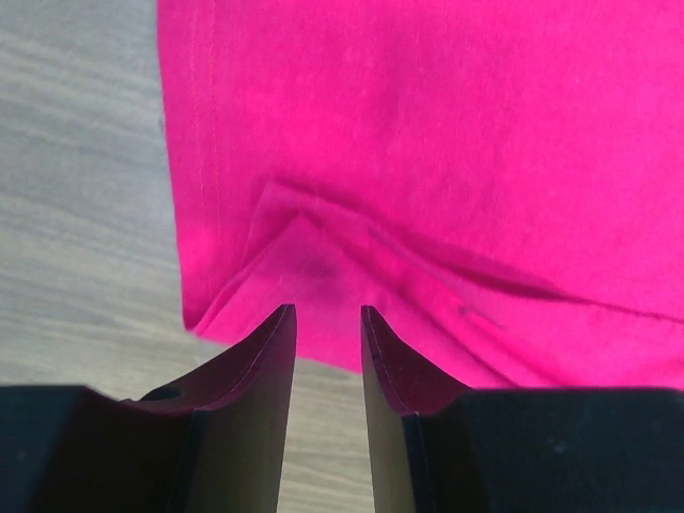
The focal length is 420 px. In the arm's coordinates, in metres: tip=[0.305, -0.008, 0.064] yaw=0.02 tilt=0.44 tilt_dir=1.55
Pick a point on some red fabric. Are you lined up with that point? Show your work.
Red fabric: at (462, 166)
Where the gripper would land: (329, 259)
Error right in the picture ≈ 0.055 m
Error up in the picture ≈ 0.043 m
Picture right, in the arm's axes = (cos(yaw), sin(yaw)) = (cos(0.02), sin(0.02)) = (1.000, 0.020)
Picture up, in the arm's axes = (-sin(yaw), cos(yaw)) = (-0.020, 1.000)
Move = error right · picture right + error up · picture up = 0.055 · (1.000, 0.020) + 0.043 · (-0.020, 1.000) = (0.054, 0.044) m
Goal = tip + move = (0.305, -0.008) + (0.054, 0.044) = (0.359, 0.036) m
Distance to move = √(0.054² + 0.044²) = 0.070 m
Lined up (within 0.02 m)? 0.070 ≥ 0.02, so no
